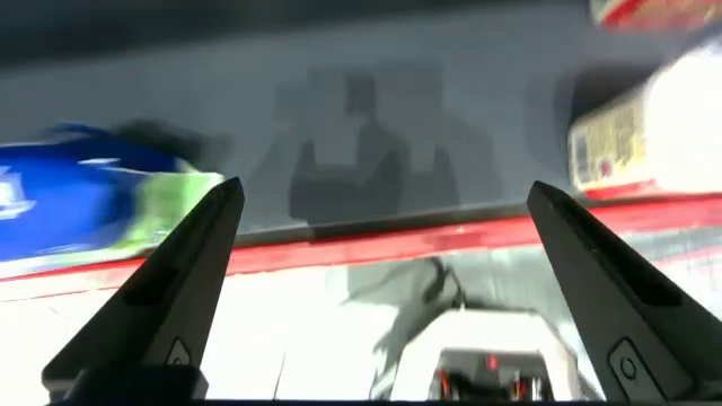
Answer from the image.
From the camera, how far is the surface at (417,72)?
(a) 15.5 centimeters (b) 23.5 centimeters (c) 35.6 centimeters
b

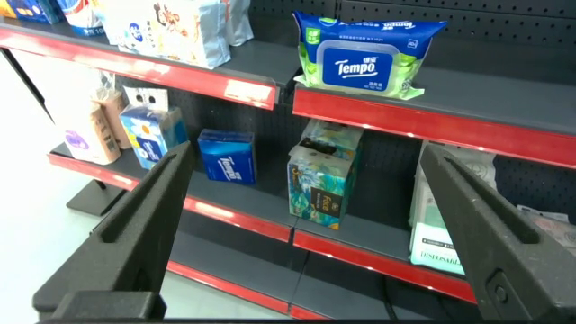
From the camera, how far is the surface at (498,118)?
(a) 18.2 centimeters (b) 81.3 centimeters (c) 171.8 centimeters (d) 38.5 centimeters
d

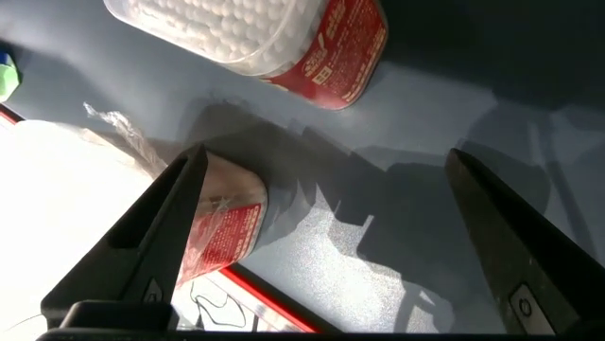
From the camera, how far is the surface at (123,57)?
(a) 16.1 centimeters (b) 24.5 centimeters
b

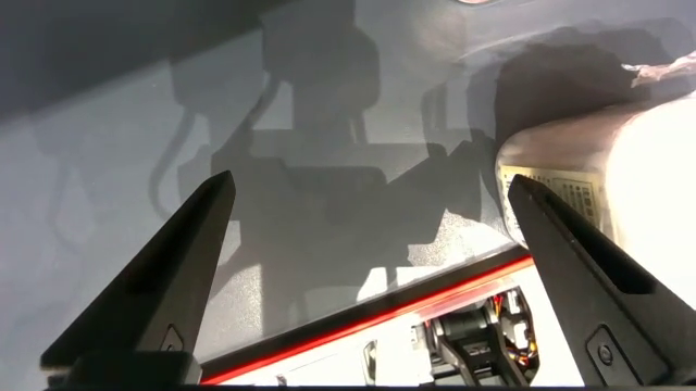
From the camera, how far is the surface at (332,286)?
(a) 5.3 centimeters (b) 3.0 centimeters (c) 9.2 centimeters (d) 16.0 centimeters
d

